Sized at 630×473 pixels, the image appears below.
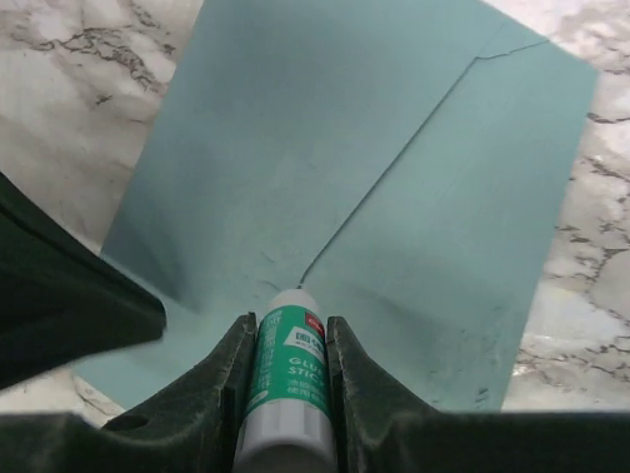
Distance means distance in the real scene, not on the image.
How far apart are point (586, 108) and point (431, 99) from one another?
49mm

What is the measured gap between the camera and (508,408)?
183mm

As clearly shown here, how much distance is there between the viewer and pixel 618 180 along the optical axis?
159 millimetres

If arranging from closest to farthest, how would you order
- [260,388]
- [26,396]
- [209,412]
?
[209,412] < [260,388] < [26,396]

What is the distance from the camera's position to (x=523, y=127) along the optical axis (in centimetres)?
16.4

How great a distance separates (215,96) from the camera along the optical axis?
18.9 centimetres

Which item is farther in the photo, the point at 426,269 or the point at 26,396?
the point at 26,396

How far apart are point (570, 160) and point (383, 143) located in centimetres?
6.2

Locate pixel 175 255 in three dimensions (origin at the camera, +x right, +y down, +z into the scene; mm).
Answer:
(-59, 8, 207)

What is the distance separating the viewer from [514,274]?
17.3cm

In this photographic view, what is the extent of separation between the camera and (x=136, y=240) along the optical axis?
211mm

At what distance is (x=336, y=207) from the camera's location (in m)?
0.185

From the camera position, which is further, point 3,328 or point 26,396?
point 26,396

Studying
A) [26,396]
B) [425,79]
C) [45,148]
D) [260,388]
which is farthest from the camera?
[26,396]

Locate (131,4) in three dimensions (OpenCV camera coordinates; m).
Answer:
(-0.070, -0.088, 0.190)

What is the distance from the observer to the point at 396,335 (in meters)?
0.189

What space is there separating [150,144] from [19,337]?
0.088 metres

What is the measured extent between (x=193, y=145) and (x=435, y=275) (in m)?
0.106

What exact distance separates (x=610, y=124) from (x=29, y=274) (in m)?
0.183

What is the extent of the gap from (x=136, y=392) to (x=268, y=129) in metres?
0.138

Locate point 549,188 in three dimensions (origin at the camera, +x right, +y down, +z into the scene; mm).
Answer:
(79, -16, 165)

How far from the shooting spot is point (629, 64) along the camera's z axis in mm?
152

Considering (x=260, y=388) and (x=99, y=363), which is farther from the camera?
(x=99, y=363)
